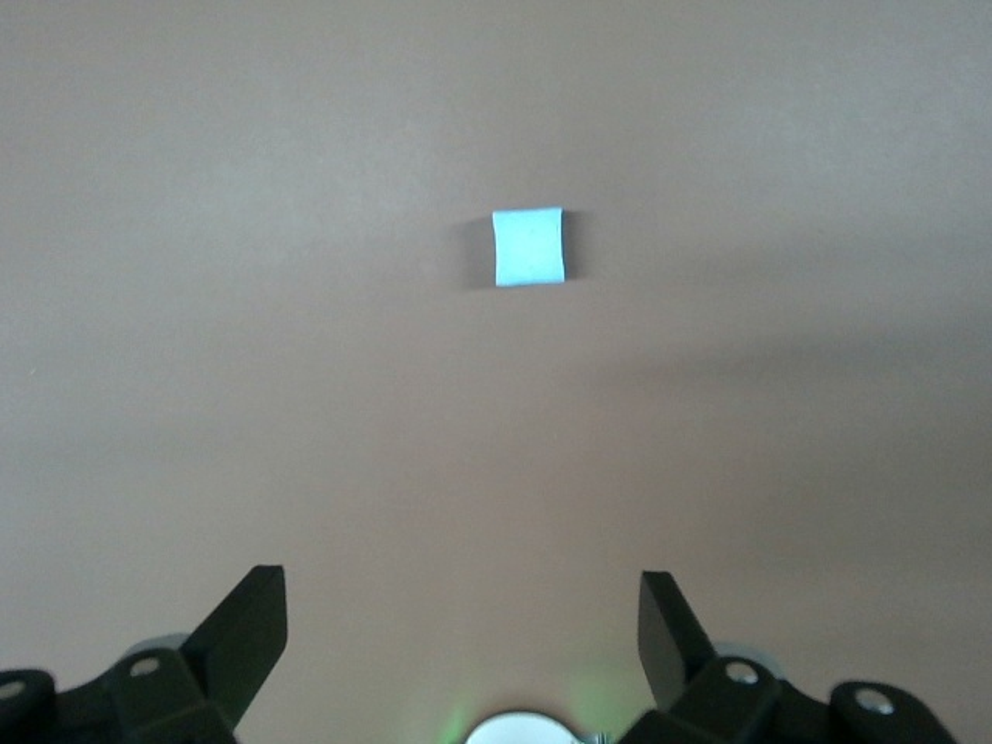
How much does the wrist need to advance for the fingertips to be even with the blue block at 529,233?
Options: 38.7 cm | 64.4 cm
38.7 cm
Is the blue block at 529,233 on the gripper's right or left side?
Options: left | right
right
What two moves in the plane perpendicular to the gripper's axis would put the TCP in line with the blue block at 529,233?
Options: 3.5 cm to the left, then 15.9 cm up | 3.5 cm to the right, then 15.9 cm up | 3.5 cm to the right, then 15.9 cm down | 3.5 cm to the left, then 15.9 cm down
3.5 cm to the right, then 15.9 cm up
